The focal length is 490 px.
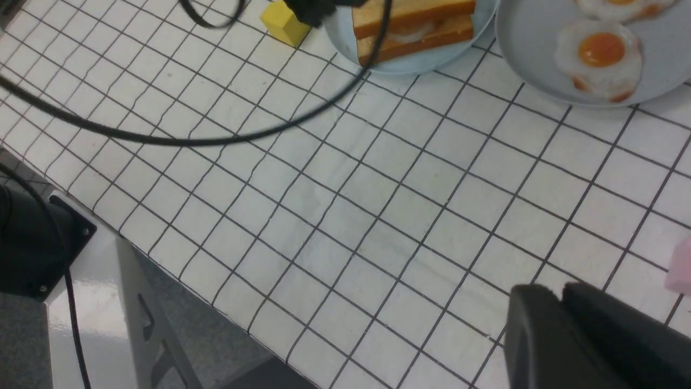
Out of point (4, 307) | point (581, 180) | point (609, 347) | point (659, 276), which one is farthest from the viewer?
point (4, 307)

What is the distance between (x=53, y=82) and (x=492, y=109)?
1.831ft

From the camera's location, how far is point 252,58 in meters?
0.565

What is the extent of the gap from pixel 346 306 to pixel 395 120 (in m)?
0.188

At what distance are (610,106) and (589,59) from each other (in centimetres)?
5.5

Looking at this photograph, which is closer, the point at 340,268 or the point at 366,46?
the point at 340,268

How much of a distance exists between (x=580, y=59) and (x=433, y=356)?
0.970ft

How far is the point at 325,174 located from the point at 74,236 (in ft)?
0.945

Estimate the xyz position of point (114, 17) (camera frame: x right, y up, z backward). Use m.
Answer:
(-0.320, 0.246, -0.652)

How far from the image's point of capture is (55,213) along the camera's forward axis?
1.730ft

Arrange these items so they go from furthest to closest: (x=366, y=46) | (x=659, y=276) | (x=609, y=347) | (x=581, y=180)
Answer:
(x=366, y=46), (x=581, y=180), (x=659, y=276), (x=609, y=347)

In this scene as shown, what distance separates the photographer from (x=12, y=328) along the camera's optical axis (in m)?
1.418

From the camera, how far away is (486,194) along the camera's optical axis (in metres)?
0.439

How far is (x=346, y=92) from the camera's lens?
513 mm

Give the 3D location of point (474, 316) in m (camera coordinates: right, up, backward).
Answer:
(0.099, -0.094, -0.408)

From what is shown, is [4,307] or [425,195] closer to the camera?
[425,195]

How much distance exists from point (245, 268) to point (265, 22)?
0.268m

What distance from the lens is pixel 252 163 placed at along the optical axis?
1.697 feet

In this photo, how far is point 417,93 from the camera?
49.2cm

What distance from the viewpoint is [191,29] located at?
1.987ft

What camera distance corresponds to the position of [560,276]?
0.400m

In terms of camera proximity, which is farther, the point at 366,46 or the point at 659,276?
the point at 366,46

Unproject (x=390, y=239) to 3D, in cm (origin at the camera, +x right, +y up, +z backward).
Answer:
(3.1, -3.3, -45.0)
